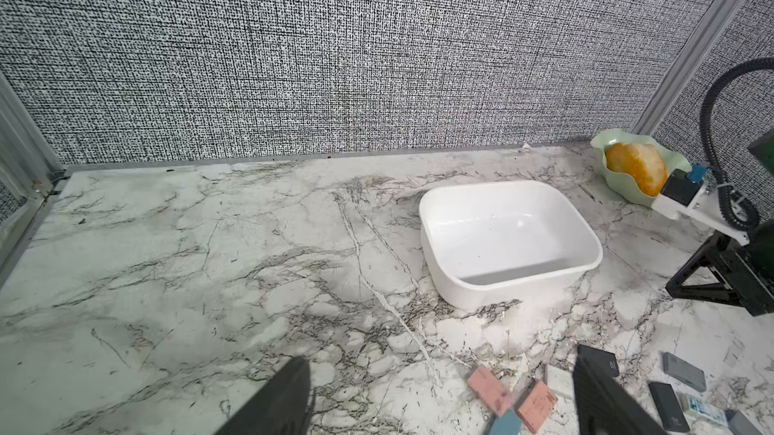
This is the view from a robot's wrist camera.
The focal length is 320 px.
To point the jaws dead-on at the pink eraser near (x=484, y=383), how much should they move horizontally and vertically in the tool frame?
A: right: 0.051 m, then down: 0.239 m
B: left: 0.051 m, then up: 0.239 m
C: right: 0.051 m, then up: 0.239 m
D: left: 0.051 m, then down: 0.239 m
A
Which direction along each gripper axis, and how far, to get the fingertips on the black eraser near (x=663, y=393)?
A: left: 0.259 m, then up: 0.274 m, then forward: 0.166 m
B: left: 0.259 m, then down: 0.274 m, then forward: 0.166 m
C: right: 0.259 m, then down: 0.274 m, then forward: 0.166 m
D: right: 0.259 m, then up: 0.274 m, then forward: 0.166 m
C
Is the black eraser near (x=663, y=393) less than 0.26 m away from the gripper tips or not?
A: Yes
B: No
B
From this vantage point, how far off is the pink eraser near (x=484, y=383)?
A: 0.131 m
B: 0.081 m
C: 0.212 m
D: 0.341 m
D
